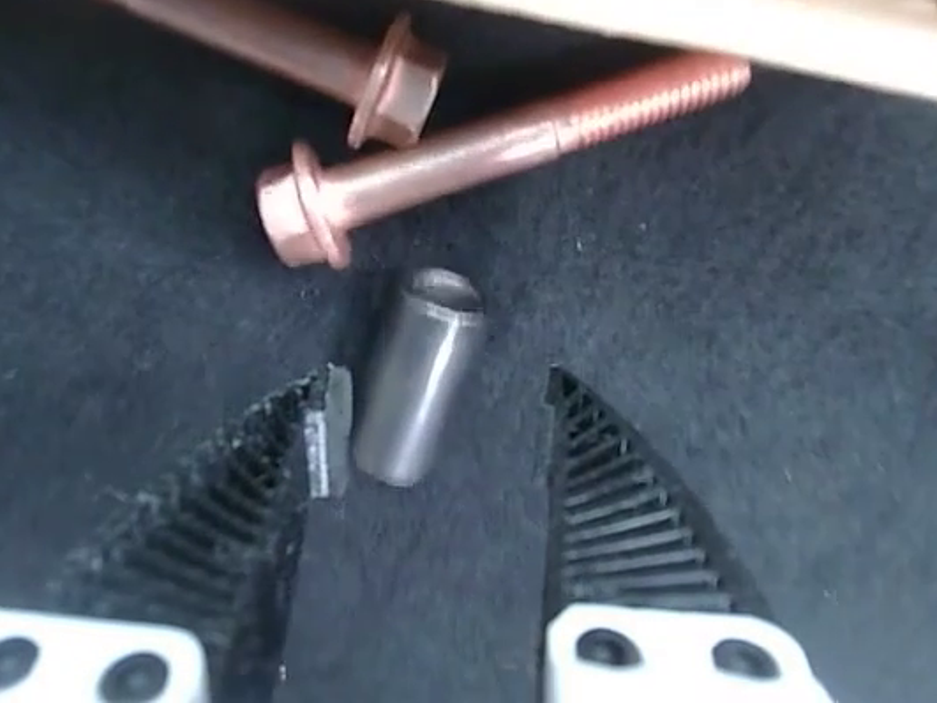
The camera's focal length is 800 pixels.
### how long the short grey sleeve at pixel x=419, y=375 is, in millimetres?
43 millimetres

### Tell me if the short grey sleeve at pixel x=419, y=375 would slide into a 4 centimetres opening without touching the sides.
yes

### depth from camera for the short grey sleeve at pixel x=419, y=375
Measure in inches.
6 inches

